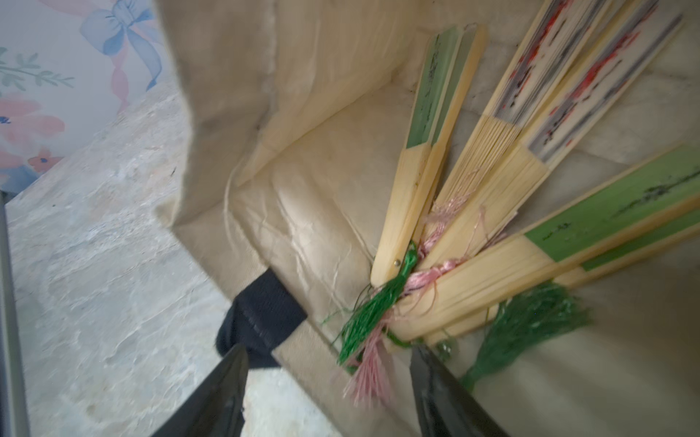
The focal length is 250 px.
The picture puts the spot at pixel x=340, y=291 at a depth of 0.16 metres.
In this photo, of the spot at pixel x=219, y=401 and the spot at pixel x=344, y=362, the more distant one is the spot at pixel x=344, y=362.
The distance from the spot at pixel x=144, y=33 to the spot at pixel x=411, y=275 is 0.61 metres.
From the spot at pixel x=340, y=291 to the spot at pixel x=407, y=329 it is 0.05 metres.
The estimated depth of the spot at pixel x=407, y=329 from the camera is 0.14 metres.
Measured in 3D, the distance from the spot at pixel x=344, y=362 to the spot at pixel x=219, y=401 is 0.09 metres.
The spot at pixel x=144, y=33 lies at roughly 0.45 metres from the camera.
